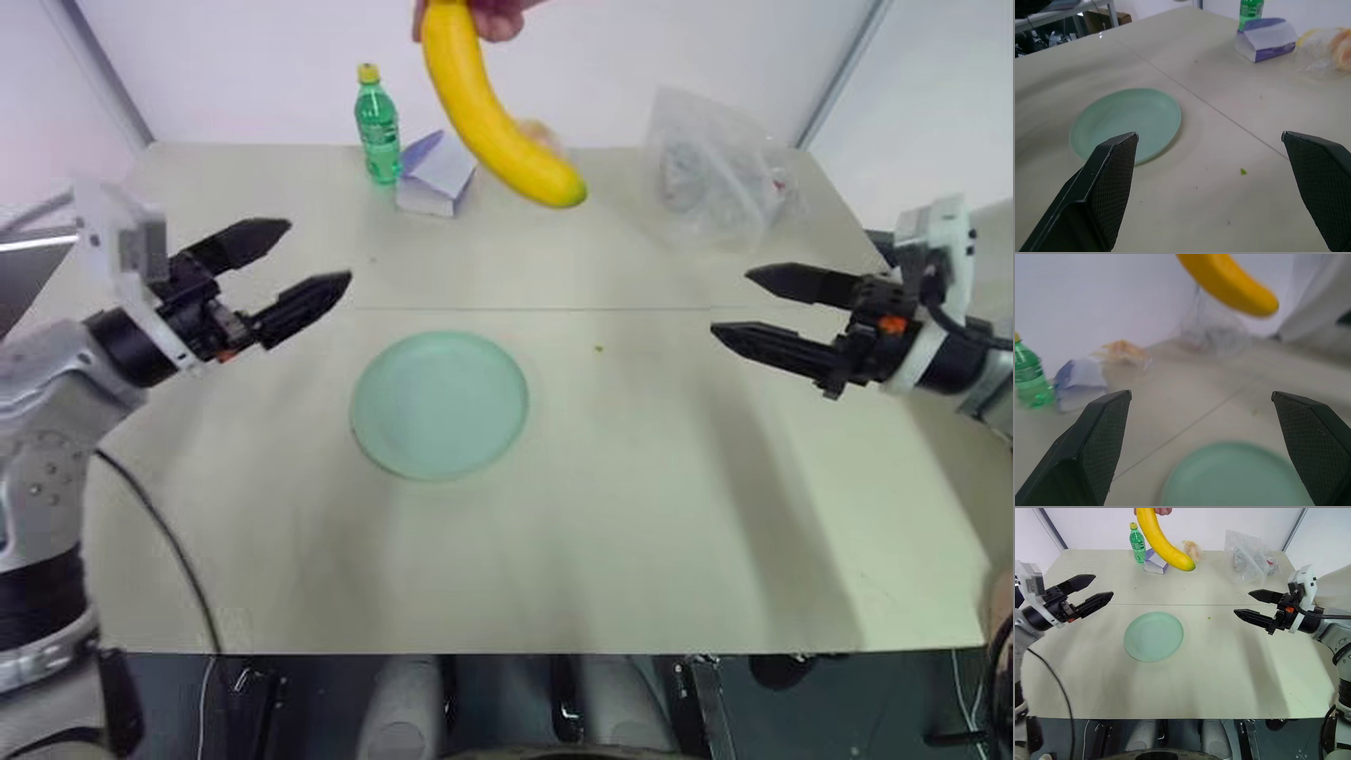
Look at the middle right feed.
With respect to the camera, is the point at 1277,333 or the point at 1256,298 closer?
the point at 1256,298

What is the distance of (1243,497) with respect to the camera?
10.18 inches

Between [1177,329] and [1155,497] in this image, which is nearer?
[1155,497]

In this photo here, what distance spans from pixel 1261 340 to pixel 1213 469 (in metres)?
0.620

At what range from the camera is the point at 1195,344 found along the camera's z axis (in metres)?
0.670

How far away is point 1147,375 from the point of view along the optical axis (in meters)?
0.553

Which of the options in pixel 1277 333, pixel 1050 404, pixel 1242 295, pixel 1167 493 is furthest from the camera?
pixel 1277 333

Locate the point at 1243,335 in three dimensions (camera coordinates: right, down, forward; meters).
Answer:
(0.175, -0.135, 0.610)

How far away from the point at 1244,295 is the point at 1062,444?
0.203m

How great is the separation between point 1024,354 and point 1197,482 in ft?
1.347

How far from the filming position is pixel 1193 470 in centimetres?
29.2

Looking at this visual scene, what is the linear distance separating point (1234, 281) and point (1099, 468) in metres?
0.193

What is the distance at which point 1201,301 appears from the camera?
0.723 metres

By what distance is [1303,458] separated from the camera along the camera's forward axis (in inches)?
3.07

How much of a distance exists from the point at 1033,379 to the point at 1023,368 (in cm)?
2.8

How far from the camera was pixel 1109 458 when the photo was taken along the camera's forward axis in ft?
0.245

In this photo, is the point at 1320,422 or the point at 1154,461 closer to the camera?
the point at 1320,422

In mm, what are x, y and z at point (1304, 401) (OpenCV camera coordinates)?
(46, 8, 79)

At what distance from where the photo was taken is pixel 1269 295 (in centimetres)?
22.0

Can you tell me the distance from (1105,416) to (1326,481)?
7.5cm

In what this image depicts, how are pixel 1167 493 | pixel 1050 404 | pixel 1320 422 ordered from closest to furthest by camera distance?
pixel 1320 422
pixel 1167 493
pixel 1050 404

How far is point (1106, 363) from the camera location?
59.5 centimetres

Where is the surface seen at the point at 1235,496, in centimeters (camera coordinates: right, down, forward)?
(6.6, 14.6, 26.0)
